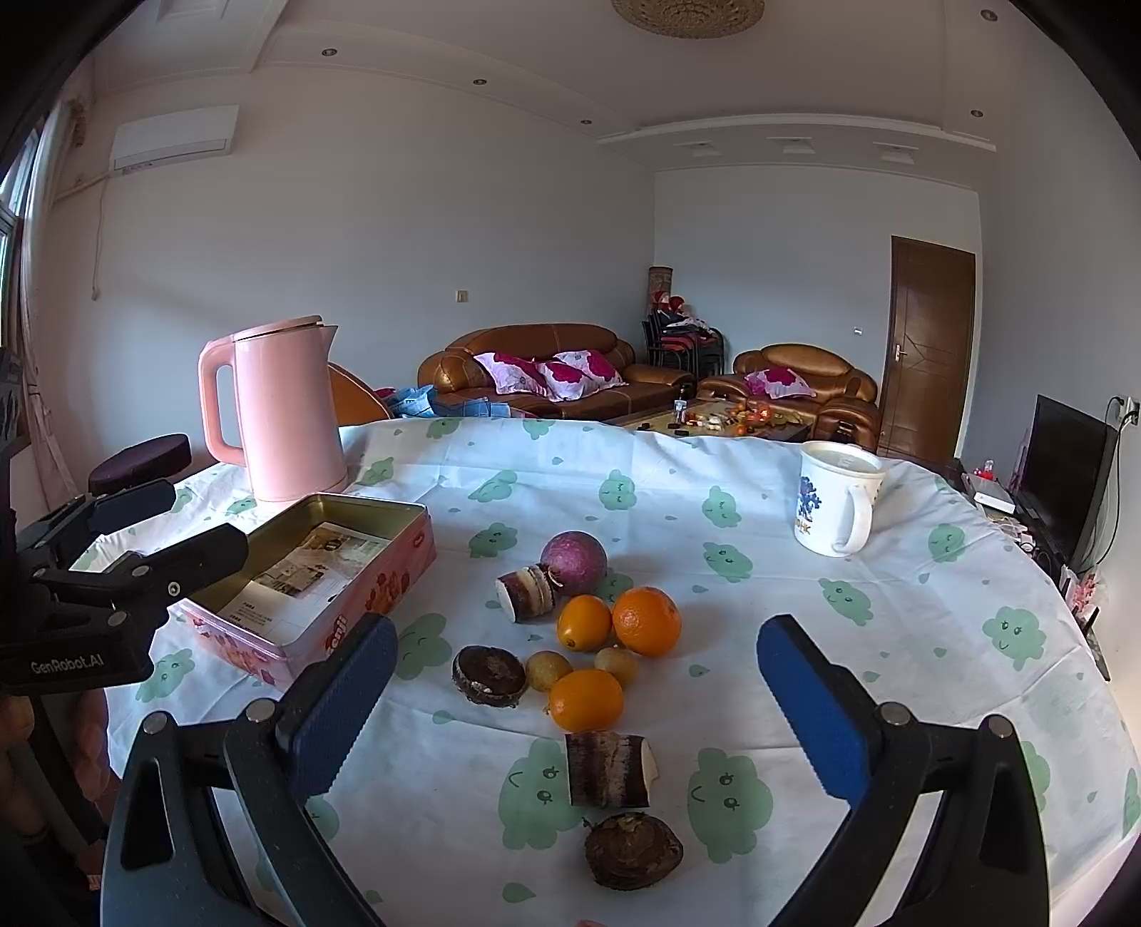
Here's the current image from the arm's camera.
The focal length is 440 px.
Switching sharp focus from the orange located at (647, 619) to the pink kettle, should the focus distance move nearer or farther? farther
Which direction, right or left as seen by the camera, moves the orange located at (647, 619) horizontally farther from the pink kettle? right
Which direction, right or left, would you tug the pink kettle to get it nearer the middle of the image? right
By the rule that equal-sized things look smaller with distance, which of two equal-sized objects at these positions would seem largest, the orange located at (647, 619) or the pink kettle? the orange
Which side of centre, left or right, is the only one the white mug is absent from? left
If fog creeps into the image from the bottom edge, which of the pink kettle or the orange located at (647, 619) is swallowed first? the orange
